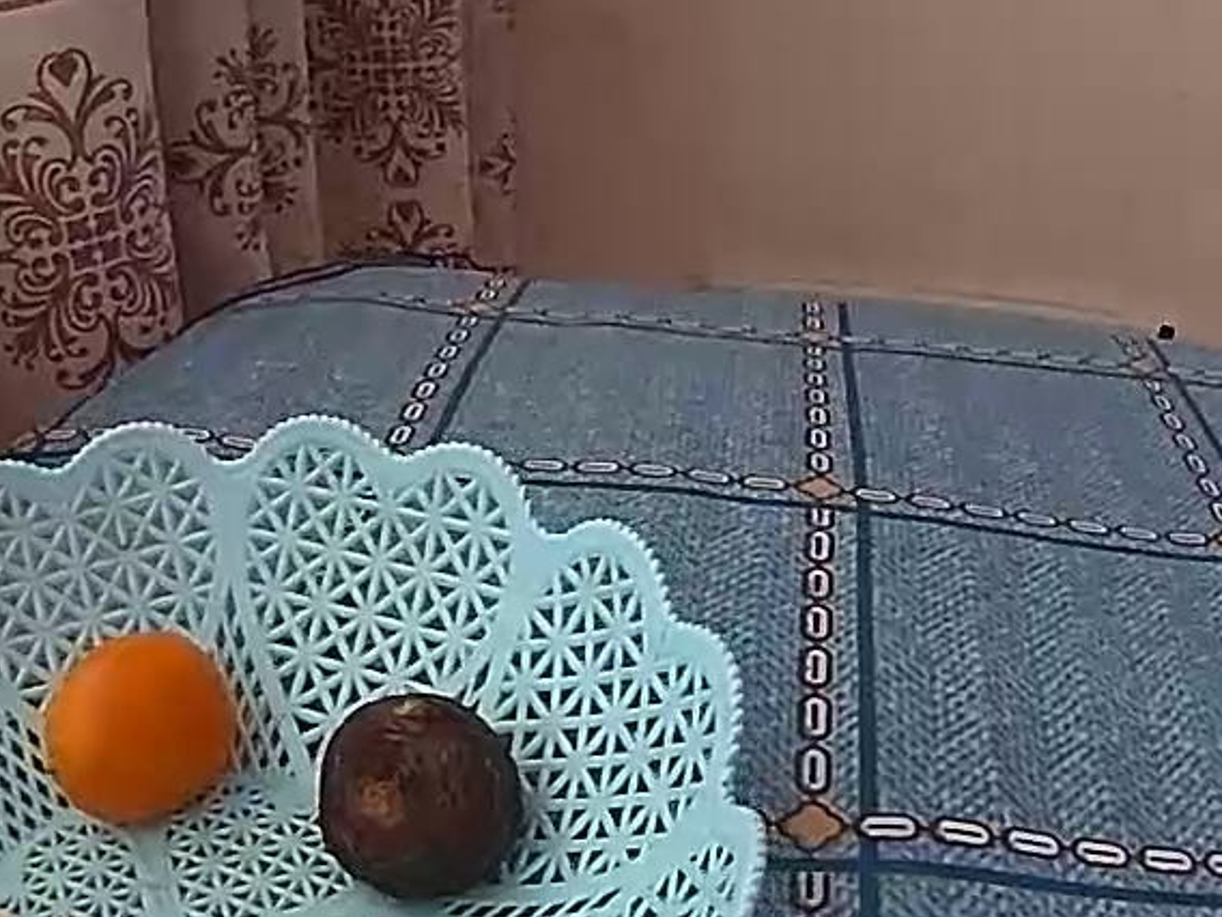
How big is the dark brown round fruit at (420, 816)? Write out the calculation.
Physical size ≈ 3.8 cm
Opposite edges: (420, 694), (420, 898)
Size in the image = 898 − 694 = 204 px
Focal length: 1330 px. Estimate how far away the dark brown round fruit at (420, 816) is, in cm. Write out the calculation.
Depth = focal length × physical size / size in the image = 1330 × 3.8 / 204 = 24.8 cm
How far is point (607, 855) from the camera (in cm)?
23.6
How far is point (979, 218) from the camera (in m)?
1.08
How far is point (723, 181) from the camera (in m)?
1.08
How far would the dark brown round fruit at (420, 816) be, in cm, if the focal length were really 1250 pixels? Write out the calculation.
Depth = focal length × physical size / size in the image = 1250 × 3.8 / 204 = 23.3 cm
